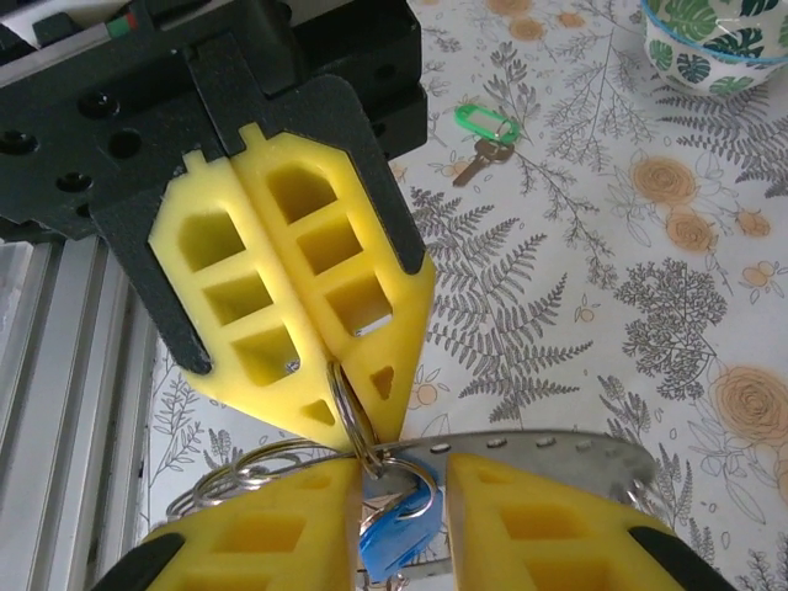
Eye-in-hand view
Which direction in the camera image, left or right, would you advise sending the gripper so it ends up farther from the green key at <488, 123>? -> left
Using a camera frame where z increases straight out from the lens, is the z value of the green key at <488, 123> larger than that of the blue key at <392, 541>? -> yes
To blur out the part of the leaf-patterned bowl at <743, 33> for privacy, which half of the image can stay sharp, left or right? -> left
